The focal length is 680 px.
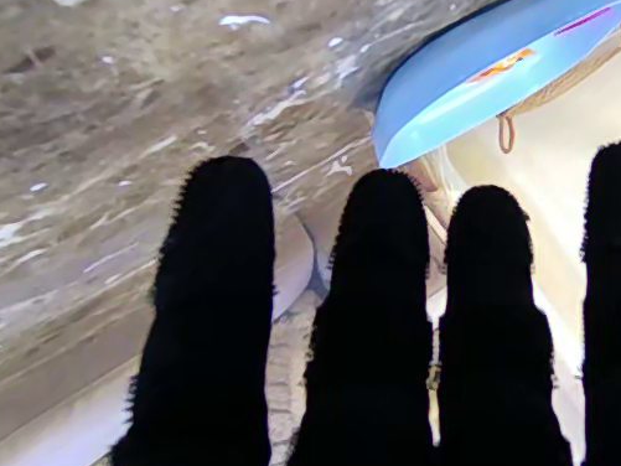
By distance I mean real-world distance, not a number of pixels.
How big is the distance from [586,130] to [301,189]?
344mm

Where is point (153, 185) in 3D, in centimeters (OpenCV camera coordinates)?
(-5.5, -1.8, 26.7)

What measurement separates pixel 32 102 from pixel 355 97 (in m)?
0.146

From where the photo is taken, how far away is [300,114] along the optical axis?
0.892ft

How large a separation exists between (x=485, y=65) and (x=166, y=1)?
13.9 centimetres

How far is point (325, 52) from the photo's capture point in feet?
0.722

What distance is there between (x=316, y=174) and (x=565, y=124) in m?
0.340

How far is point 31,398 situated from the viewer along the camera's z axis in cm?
56.1

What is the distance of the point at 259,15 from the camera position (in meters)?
0.175

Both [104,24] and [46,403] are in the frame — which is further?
[46,403]

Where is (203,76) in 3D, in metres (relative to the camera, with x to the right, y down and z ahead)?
(-0.028, -0.044, 0.196)

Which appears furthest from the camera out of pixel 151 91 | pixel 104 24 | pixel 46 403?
pixel 46 403

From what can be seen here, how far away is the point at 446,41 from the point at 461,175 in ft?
1.246

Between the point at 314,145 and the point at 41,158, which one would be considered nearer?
the point at 41,158

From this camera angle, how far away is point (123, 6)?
145 mm

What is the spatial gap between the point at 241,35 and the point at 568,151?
0.518m

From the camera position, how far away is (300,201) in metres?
0.467

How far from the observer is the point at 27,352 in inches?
18.63

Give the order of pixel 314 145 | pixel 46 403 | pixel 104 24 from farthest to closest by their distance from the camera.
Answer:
pixel 46 403, pixel 314 145, pixel 104 24

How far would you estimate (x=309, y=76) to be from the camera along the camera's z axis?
0.773 ft

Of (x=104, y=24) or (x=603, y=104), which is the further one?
(x=603, y=104)

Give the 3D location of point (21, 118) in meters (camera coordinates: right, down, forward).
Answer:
(-0.064, -0.027, 0.172)

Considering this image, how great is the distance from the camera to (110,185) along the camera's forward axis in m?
0.245
